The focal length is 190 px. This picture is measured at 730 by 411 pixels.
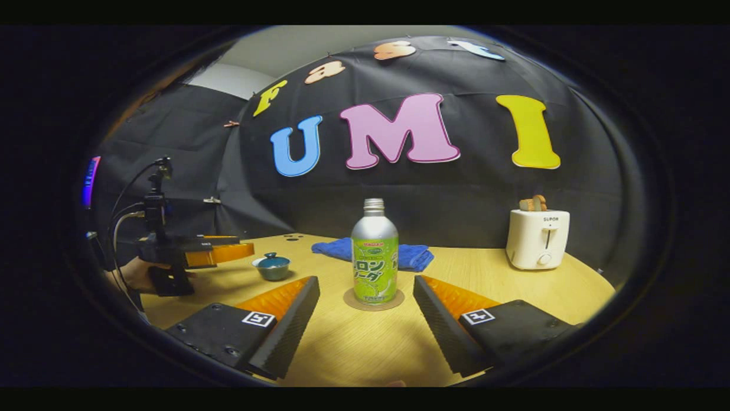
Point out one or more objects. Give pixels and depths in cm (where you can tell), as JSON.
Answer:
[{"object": "teacup", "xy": [271, 267], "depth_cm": 32.6}, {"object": "white toaster", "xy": [537, 239]}, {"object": "round coaster", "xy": [393, 302], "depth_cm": 27.1}]

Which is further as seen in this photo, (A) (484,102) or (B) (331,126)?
(B) (331,126)

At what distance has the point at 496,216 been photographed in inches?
18.77

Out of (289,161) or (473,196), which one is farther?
(289,161)

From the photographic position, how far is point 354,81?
0.584 metres

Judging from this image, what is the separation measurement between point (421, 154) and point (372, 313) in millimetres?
506

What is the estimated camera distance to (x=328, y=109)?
647 millimetres

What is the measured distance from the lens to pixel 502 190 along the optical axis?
452mm

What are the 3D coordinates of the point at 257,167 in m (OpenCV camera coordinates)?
(-0.588, -0.239, 0.887)

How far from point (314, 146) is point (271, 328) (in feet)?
2.355

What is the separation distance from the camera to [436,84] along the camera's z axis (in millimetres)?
469

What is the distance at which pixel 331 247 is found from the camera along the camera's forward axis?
560 millimetres

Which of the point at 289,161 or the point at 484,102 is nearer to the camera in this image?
the point at 484,102

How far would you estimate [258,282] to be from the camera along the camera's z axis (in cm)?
33.5

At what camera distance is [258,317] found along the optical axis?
0.070 meters

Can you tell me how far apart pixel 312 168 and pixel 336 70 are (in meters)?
0.515

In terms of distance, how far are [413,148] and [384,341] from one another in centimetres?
56.3

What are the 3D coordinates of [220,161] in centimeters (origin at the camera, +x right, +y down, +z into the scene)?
(-86.1, -31.0, 84.8)
